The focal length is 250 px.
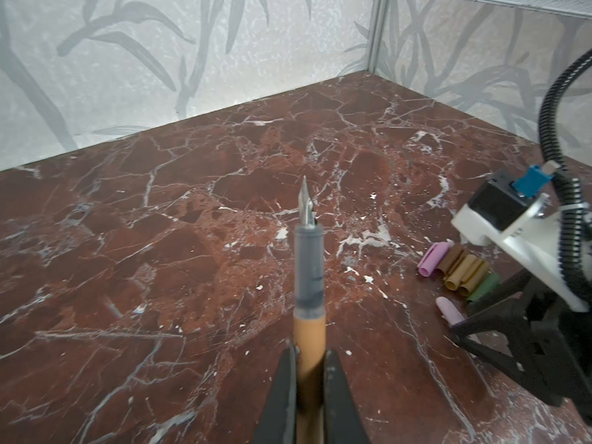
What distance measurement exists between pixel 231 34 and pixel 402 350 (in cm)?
62.9

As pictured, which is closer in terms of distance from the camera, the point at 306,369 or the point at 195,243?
the point at 306,369

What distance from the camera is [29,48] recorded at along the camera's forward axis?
40.1cm

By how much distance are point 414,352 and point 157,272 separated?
0.29 meters

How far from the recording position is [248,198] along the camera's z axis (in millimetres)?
383

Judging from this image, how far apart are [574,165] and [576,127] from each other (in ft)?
0.37

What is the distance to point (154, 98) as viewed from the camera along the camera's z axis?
526mm

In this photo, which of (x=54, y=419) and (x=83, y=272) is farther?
(x=83, y=272)

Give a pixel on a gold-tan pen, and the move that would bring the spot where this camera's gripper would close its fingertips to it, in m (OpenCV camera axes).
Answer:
(308, 292), offset (-0.001, -0.028, -0.008)

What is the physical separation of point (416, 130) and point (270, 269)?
43.8 cm

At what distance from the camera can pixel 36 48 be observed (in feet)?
1.33

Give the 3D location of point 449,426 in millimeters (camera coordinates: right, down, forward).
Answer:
(129, 160, 201)

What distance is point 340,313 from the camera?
0.27m

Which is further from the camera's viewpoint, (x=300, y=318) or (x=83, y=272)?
(x=83, y=272)

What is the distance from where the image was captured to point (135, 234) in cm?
34.0

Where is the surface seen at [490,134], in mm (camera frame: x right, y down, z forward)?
(424, -178, 514)

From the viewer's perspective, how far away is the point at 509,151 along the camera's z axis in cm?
46.8

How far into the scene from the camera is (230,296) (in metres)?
0.28
